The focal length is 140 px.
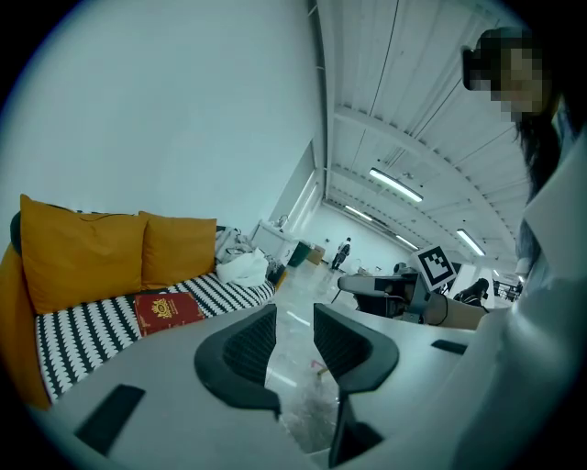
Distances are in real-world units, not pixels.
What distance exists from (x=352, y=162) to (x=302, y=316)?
3.339m

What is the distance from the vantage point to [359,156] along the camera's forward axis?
255.1 cm

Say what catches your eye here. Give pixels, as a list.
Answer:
- book [168,311]

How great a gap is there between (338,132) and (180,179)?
9.036 feet

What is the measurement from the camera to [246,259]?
101.2cm

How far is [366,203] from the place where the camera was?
4.621m

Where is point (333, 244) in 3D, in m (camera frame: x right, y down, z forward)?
(1.509, 0.194, 4.992)

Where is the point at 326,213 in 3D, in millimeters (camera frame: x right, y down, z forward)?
(1318, -997, 5162)

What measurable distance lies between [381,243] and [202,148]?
5.595 meters

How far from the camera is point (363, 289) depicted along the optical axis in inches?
7.68

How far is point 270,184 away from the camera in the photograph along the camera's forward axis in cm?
159.0

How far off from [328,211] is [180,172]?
5.018 m

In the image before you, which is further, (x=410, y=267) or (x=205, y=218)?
(x=205, y=218)

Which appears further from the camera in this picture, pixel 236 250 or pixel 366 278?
pixel 236 250

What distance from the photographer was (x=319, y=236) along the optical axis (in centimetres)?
515.4

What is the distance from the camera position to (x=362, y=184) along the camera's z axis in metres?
3.286

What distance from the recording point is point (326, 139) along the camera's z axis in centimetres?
256.3

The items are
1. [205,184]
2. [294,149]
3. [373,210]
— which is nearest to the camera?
[205,184]
